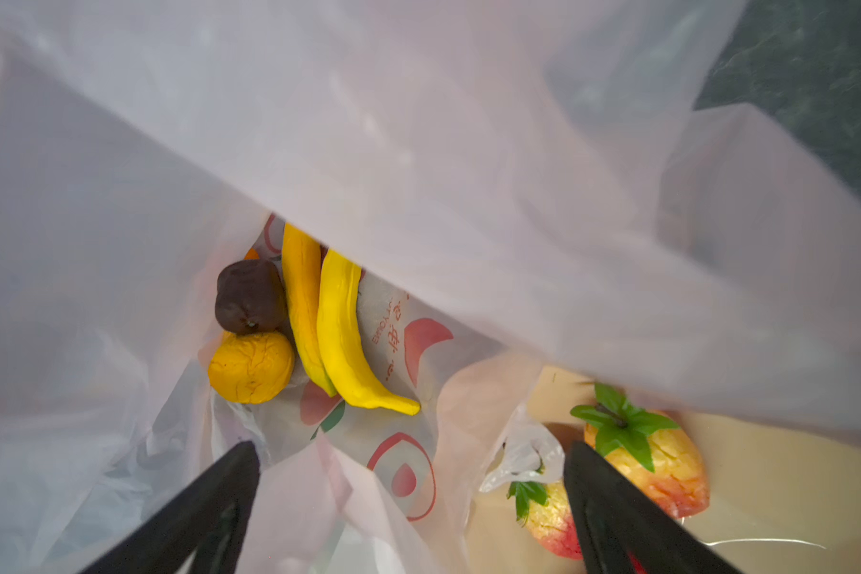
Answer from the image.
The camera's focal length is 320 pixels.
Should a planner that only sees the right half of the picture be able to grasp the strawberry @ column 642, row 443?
yes
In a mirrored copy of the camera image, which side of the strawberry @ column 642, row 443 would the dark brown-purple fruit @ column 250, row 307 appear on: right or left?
right
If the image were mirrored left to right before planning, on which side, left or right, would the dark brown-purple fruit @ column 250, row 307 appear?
right
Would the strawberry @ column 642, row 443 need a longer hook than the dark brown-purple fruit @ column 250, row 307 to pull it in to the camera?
no
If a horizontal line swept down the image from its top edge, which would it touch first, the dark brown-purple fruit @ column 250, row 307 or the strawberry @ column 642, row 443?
the dark brown-purple fruit
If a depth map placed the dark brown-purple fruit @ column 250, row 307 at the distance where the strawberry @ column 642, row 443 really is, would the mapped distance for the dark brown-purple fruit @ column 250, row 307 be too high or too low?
too low
